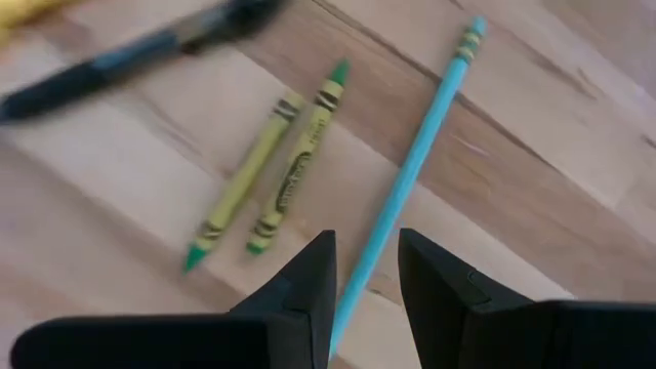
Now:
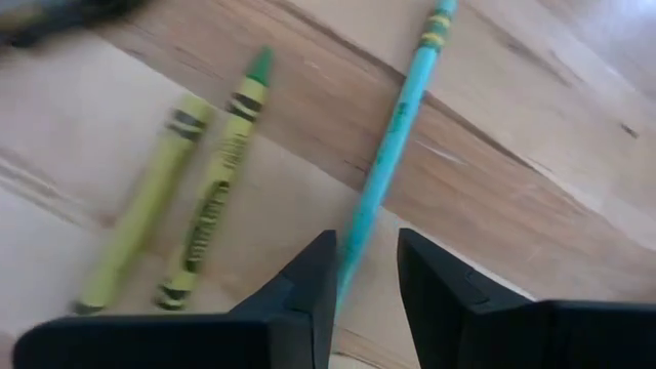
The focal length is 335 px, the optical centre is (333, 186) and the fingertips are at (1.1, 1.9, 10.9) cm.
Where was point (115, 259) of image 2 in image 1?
[230, 200]
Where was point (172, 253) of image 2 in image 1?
[269, 199]
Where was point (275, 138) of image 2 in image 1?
[344, 124]
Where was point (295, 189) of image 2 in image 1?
[355, 162]
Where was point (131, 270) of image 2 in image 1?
[240, 207]
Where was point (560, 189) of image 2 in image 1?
[577, 187]
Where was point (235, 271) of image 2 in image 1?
[307, 218]
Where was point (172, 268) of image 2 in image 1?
[268, 208]
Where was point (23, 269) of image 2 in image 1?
[172, 198]
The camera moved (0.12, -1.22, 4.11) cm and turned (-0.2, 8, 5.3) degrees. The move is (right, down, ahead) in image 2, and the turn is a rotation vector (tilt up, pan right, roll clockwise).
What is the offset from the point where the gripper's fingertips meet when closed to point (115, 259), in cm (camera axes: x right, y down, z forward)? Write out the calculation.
In image 1: (230, 200)
Lens distortion: small
With the camera's turn undone = (230, 200) rotated by (0.2, -8, -5.3) degrees = (178, 212)
Disparity in x = 178 - 115 = 63 px
Pixels from centre = 178 - 333 = -155 px
Depth = (focal length * move right - pixels from centre * move ahead) / disparity = (335 * 0.12 - (-155) * 4.11) / 63 = (40.2 - (-637.05)) / 63 = 677.25 / 63 = 10.8 cm
Right of the camera ≈ -7.2 cm
Down from the camera ≈ 2.4 cm
From the fingertips = (right, down, depth) - fingertips = (-7.2, 2.4, 10.8) - (1.1, 1.9, 10.9) = (-8.3, 0.5, -0.1) cm
Between the fingers? no
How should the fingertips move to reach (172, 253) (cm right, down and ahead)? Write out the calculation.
In image 1: (269, 199)
Lens distortion: small
With the camera's turn undone = (269, 199) rotated by (0.2, -8, -5.3) degrees = (220, 207)
Disparity in x = 220 - 172 = 48 px
Pixels from centre = 220 - 333 = -113 px
Depth = (focal length * move right - pixels from centre * move ahead) / disparity = (335 * 0.12 - (-113) * 4.11) / 48 = (40.2 - (-464.43)) / 48 = 504.63 / 48 = 10.5 cm
Right of the camera = (x - centre x) * depth / focal length = (172 - 333) * 10.5 / 335 = -5.0 cm
Down from the camera = (y - centre y) * depth / focal length = (253 - 186) * 10.5 / 335 = 2.1 cm
From the fingertips = (right, down, depth) - fingertips = (-5.0, 2.1, 10.5) - (1.1, 1.9, 10.9) = (-6.1, 0.2, -0.4) cm
Between the fingers? no
